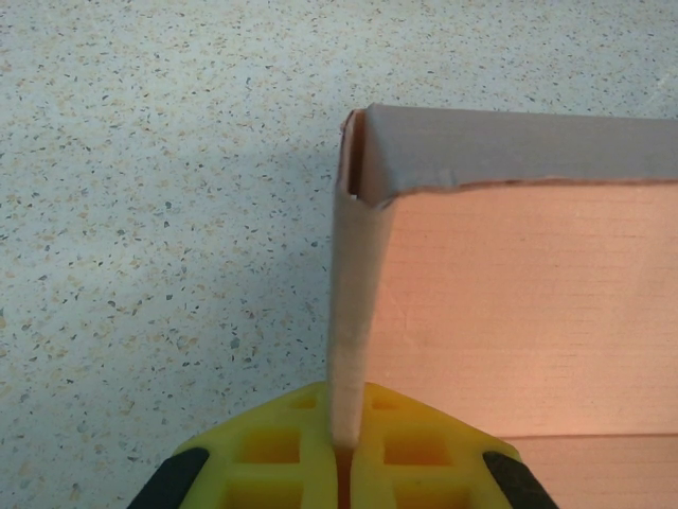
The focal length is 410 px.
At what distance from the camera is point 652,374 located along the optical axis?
0.118 metres

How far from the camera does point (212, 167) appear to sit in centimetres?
23.0

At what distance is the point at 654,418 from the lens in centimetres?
12.7

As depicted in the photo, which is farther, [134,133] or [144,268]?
[134,133]

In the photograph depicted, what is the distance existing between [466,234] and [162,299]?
15.2 cm

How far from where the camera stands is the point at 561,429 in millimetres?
128

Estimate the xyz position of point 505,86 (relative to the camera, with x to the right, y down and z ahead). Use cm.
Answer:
(11.6, -11.6, 28.4)

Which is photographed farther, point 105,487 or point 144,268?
point 144,268

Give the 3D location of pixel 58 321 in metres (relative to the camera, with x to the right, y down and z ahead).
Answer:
(-0.126, 0.030, 0.183)

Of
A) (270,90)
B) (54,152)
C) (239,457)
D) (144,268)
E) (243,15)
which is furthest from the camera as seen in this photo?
(243,15)

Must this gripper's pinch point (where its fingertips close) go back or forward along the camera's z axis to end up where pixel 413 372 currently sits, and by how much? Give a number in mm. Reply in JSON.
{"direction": "forward", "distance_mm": 20}

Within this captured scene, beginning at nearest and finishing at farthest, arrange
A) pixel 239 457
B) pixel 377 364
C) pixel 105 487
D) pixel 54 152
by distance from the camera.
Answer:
1. pixel 239 457
2. pixel 377 364
3. pixel 105 487
4. pixel 54 152

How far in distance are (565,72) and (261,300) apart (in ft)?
0.896

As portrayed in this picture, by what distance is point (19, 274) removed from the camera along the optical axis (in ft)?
0.630

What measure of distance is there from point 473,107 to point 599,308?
0.201 meters

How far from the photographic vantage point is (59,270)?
0.638ft

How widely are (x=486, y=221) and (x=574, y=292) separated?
0.033 m

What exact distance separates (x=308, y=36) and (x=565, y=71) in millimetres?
188

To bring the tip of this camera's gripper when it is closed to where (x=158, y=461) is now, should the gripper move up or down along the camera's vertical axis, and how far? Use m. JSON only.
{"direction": "down", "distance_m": 0.048}

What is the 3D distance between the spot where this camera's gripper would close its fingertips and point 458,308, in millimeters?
36

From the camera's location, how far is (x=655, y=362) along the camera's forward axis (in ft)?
0.380

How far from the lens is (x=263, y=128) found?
247 mm

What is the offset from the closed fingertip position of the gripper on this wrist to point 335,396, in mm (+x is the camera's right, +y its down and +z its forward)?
(-2, -12, -30)

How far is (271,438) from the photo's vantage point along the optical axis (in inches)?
2.77

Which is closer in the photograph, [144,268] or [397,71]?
[144,268]

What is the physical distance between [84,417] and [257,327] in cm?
7.8

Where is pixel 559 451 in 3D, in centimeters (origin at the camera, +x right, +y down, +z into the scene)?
(6.9, 6.2, 12.8)
